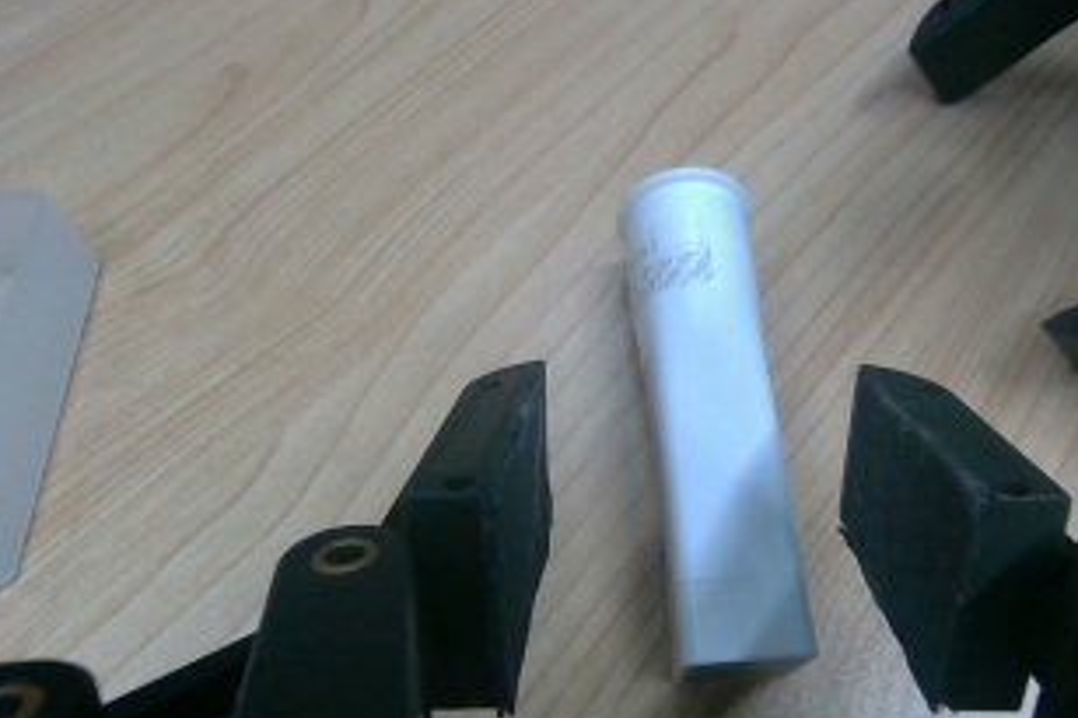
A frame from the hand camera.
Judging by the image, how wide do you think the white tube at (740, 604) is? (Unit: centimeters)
1.9
